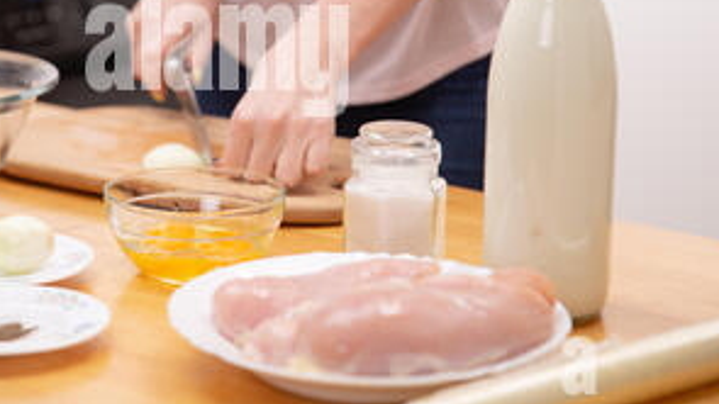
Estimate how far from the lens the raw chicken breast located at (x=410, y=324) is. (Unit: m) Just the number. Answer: 1.34
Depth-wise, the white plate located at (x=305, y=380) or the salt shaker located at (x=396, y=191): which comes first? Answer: white plate
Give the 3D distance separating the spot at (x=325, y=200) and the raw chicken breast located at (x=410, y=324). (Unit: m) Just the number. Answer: 0.39
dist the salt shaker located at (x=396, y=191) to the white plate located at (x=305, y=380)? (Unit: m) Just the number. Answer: 0.25
